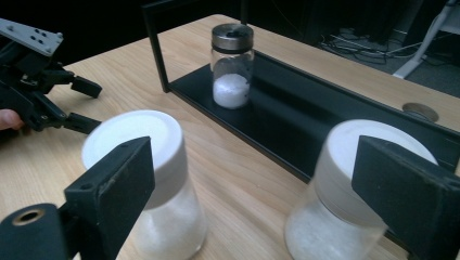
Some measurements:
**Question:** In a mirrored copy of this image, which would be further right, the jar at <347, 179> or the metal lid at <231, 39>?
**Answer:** the metal lid

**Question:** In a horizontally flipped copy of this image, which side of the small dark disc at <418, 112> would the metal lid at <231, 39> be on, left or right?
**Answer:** right

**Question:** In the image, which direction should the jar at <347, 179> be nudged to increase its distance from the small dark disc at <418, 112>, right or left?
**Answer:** left

